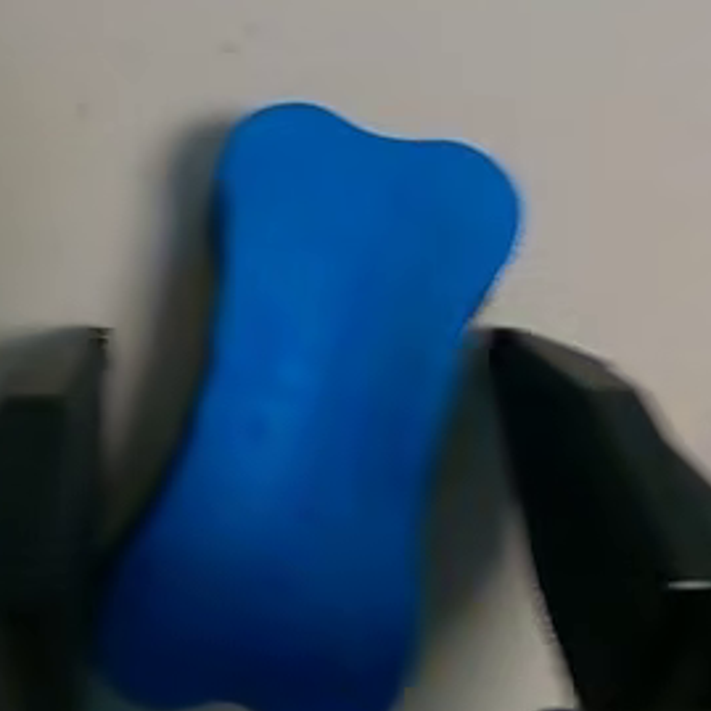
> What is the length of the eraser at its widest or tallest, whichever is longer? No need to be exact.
71 mm.
